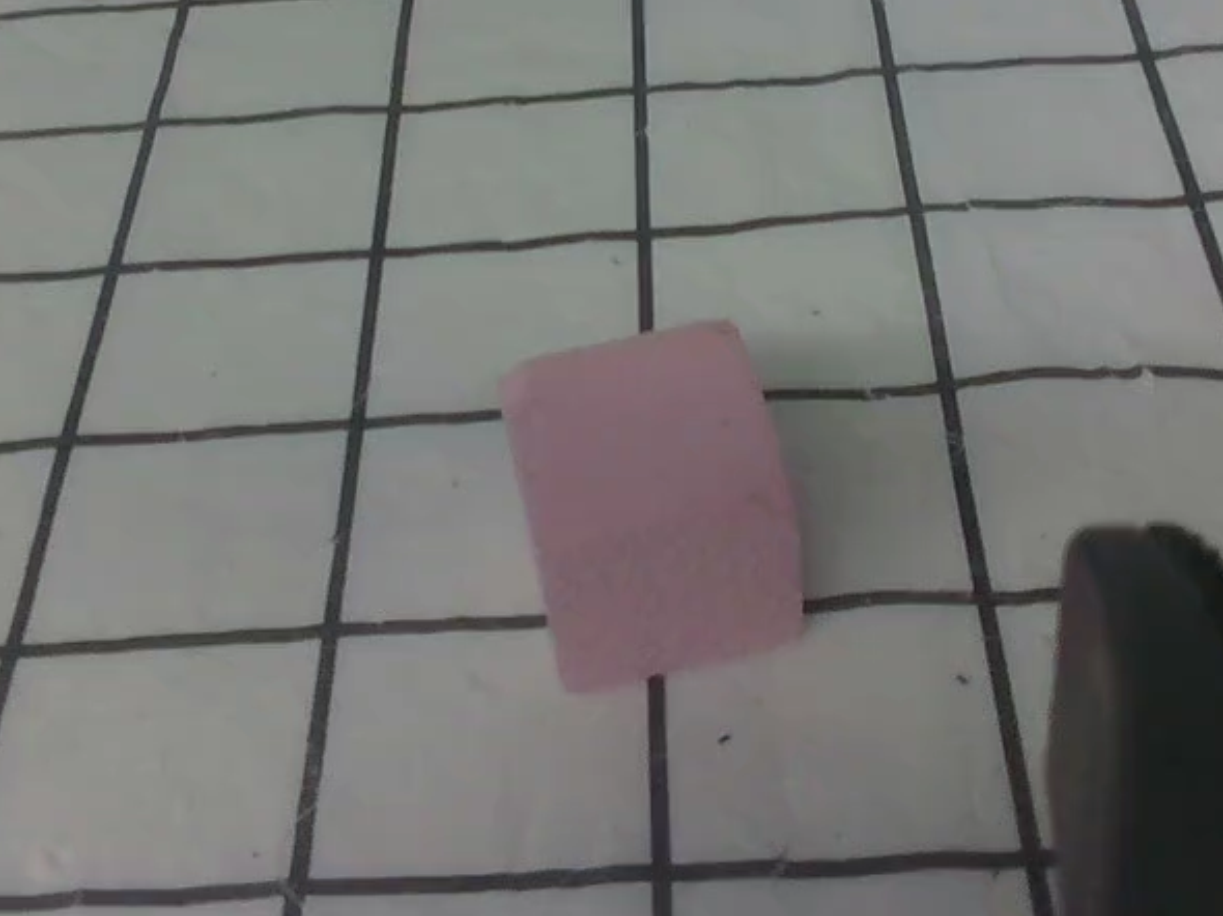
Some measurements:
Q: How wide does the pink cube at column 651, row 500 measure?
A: 3.5cm.
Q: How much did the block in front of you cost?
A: I can't tell its price from a photo.
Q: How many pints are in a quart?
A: Two pints.
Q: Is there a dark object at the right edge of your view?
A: Yes, there is.
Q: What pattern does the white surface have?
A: A grid of dark lines.
